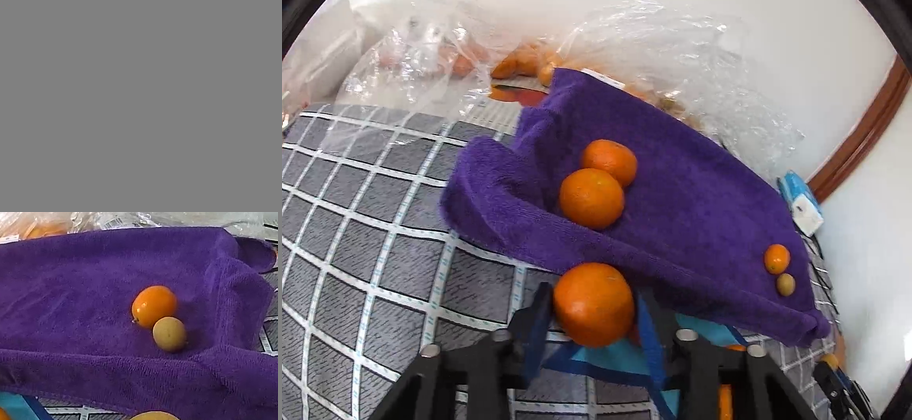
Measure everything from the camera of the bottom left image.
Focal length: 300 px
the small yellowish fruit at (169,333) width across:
0.9 inches
